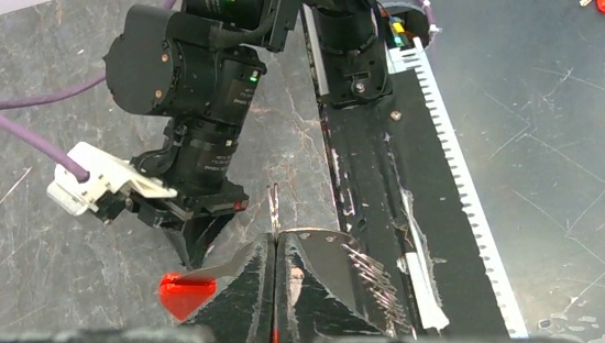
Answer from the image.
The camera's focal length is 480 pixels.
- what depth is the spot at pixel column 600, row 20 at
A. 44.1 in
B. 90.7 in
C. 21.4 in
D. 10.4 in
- C
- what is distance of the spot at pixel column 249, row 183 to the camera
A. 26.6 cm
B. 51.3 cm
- B
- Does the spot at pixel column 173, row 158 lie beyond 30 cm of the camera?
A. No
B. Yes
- B
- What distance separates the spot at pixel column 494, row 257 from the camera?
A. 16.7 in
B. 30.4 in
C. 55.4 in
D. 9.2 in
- A
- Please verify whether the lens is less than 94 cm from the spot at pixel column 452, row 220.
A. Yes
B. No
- A
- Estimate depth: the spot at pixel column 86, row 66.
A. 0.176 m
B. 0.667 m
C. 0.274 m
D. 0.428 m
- B
